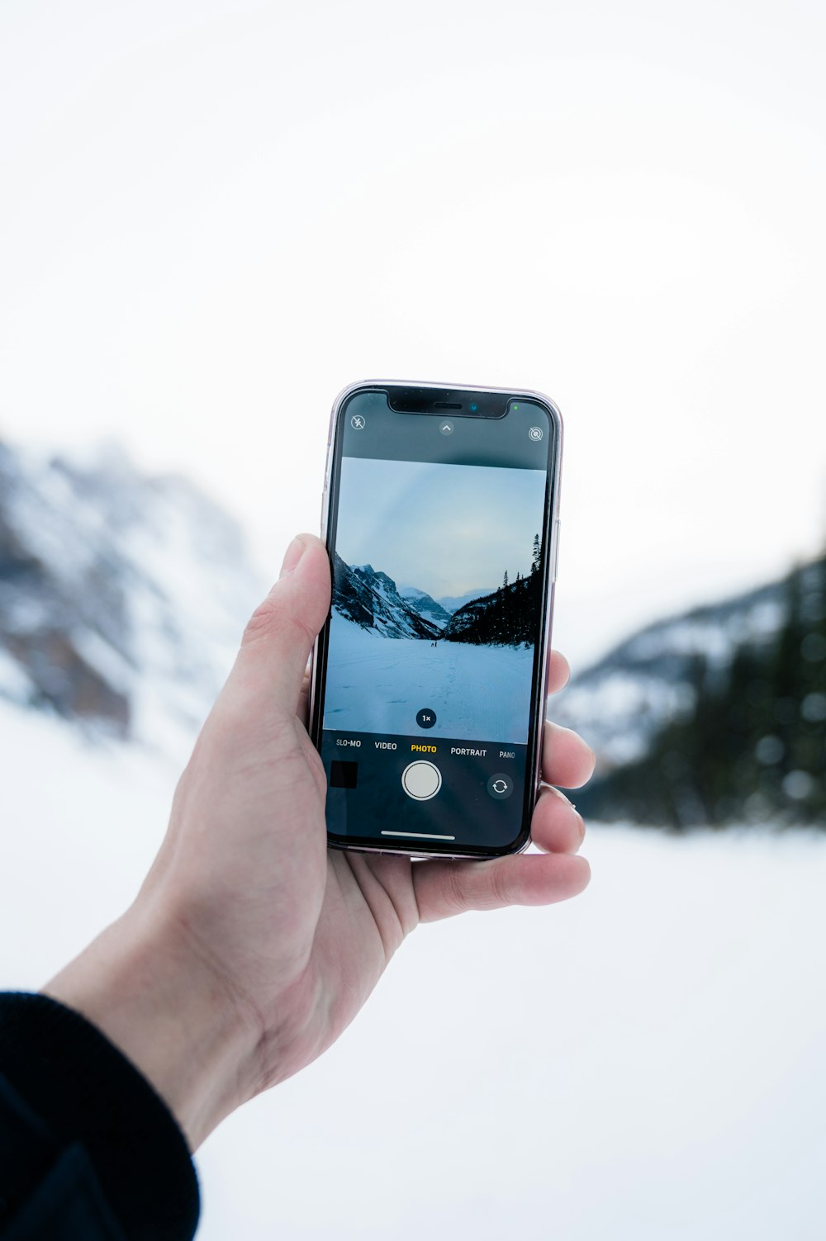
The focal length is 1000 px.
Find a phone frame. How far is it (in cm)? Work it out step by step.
Location: (547, 603)
Endpoints: (453, 384), (468, 856)
Size in the image = sqrt((468 - 453)^2 + (856 - 384)^2) = 472 px
Actual size ≈ 14.5 cm
Depth = focal length * actual size / size in the image = 1000 * 14.5 / 472 = 30.7 cm
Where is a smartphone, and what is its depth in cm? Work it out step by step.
Location: (438, 616)
Endpoints: (423, 854), (445, 385)
Size in the image = sqrt((445 - 423)^2 + (854 - 385)^2) = 470 px
Actual size ≈ 14.4 cm
Depth = focal length * actual size / size in the image = 1000 * 14.4 / 470 = 30.6 cm
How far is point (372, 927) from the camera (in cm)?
30.9
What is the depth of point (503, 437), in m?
0.31
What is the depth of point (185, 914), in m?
0.26
